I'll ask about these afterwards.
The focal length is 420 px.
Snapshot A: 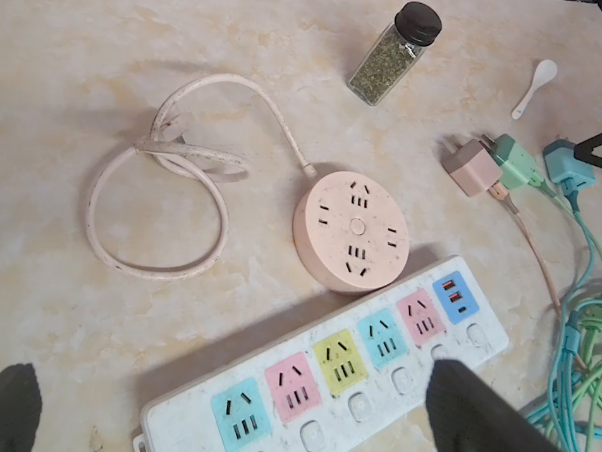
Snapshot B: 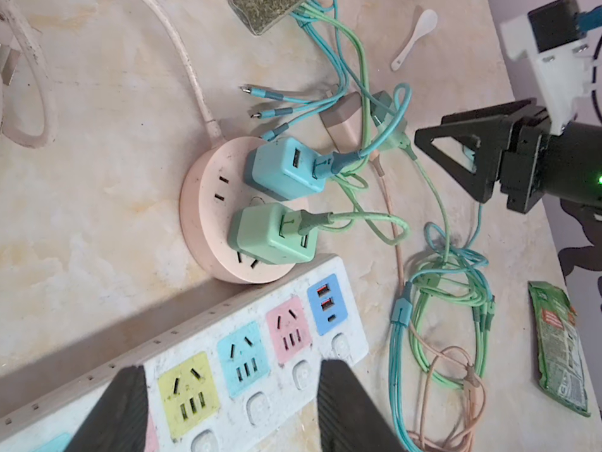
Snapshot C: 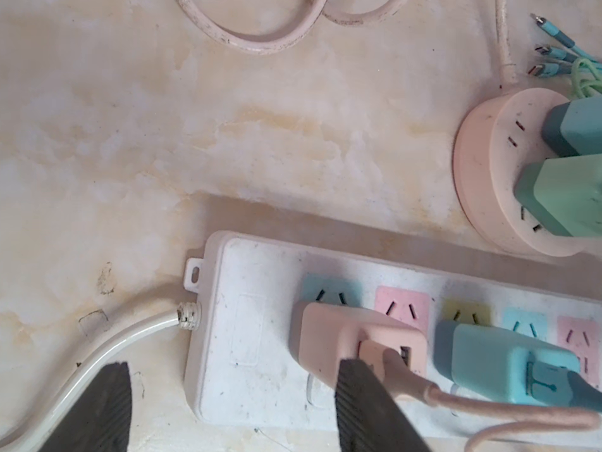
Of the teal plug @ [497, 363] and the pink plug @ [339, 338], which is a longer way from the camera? the teal plug
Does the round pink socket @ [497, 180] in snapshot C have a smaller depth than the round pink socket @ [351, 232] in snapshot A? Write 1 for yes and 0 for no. 1
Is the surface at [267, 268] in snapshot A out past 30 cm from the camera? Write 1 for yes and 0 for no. 1
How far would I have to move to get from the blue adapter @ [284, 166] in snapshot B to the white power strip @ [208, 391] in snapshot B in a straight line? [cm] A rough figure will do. 14 cm
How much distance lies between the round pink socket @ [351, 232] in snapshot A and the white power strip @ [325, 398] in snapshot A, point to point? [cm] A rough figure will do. 13 cm
